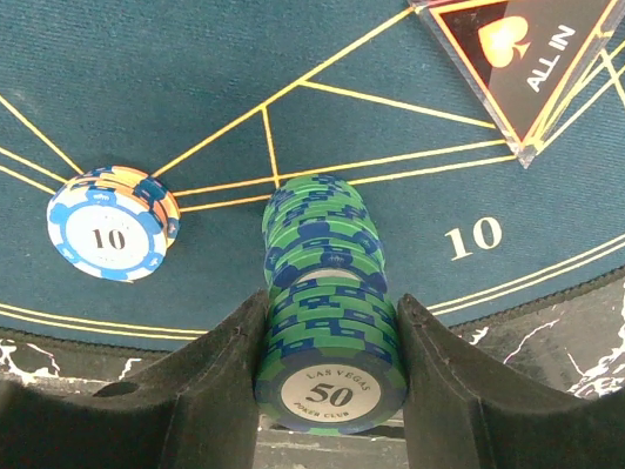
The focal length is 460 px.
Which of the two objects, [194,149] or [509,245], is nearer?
[194,149]

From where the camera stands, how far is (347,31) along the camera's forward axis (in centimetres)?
14.2

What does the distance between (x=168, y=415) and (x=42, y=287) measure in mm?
171

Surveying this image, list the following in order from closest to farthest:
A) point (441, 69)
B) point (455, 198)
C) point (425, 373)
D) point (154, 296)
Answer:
point (425, 373) → point (441, 69) → point (455, 198) → point (154, 296)

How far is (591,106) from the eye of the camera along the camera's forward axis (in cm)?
15.6

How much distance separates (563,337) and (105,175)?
22.9 cm

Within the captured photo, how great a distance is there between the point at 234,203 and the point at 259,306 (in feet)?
0.193

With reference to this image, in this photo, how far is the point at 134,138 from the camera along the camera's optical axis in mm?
163

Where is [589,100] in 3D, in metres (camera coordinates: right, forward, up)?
(0.096, 0.155, 0.047)

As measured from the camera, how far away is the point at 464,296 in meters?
0.209

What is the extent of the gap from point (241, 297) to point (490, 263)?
0.111 metres

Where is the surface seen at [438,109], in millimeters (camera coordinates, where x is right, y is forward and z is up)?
(43, 157, 43)

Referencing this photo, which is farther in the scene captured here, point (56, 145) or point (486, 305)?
point (486, 305)

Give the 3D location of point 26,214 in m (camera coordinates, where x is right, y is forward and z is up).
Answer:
(-0.109, 0.181, 0.008)

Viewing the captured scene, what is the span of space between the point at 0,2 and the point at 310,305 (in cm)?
12.5

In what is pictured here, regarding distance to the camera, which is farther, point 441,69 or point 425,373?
point 441,69

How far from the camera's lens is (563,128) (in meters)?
0.161

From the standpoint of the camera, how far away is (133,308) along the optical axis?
21.1 cm

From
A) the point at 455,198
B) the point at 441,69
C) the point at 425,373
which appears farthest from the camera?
the point at 455,198

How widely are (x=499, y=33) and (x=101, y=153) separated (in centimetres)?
13.7

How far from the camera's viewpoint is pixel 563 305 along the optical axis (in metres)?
0.220

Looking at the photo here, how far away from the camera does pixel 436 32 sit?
136mm

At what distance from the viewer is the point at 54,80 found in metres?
0.151
